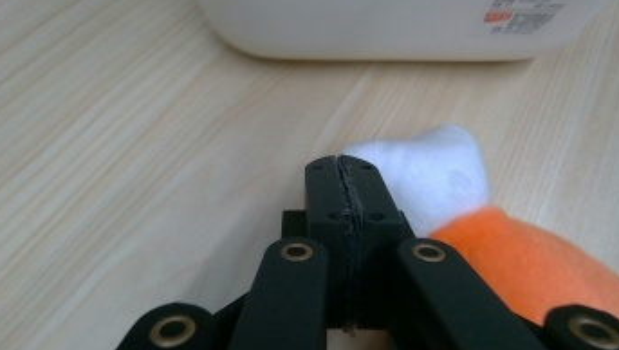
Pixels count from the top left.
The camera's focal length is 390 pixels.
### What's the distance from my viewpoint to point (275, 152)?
Approximately 157 mm.

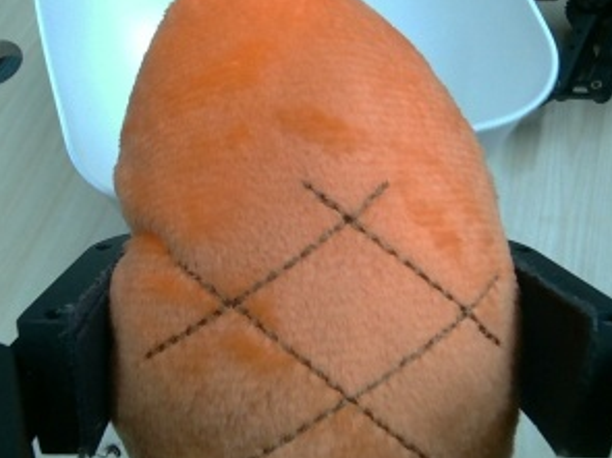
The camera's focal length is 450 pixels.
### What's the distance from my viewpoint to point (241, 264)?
Approximately 61 mm.

